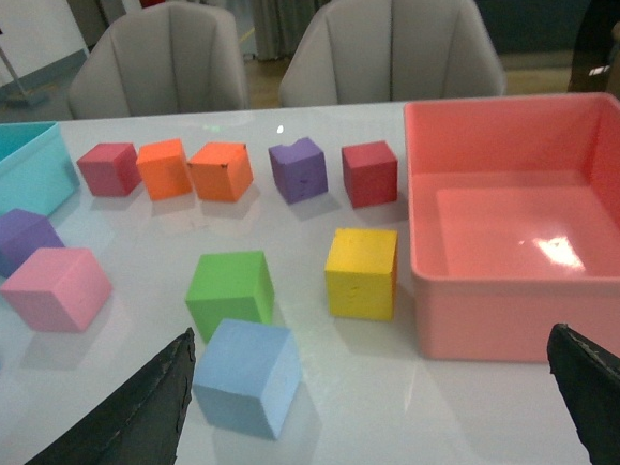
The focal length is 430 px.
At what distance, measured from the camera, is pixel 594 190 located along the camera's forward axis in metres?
0.52

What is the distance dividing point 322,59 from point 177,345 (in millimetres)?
972

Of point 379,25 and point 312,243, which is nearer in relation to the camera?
point 312,243

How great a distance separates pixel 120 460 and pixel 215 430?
29.8 centimetres

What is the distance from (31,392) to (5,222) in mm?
220

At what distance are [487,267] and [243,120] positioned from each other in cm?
55.6

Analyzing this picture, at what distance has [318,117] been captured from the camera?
0.80 m

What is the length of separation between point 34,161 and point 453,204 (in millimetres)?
574

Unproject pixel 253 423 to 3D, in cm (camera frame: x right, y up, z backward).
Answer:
(-4.2, -14.1, -31.2)

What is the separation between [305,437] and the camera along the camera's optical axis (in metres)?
0.33

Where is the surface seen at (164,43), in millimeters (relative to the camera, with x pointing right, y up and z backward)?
(-357, 464, -1060)

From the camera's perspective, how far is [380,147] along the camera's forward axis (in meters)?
0.55

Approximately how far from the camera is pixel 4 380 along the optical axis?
40.3 centimetres

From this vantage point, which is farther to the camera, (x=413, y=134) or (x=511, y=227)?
(x=413, y=134)

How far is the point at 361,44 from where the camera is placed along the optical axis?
0.97 meters

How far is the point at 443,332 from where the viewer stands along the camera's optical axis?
0.33 meters

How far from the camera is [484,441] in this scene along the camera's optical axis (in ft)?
1.00

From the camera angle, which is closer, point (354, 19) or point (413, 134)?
point (413, 134)

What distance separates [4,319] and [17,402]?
126 mm

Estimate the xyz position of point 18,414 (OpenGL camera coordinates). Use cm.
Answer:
(-25.5, -15.9, -37.3)

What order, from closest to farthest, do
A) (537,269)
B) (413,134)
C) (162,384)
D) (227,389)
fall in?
(162,384), (227,389), (537,269), (413,134)

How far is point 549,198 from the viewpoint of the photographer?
52.2 cm

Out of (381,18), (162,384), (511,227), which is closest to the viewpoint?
(162,384)
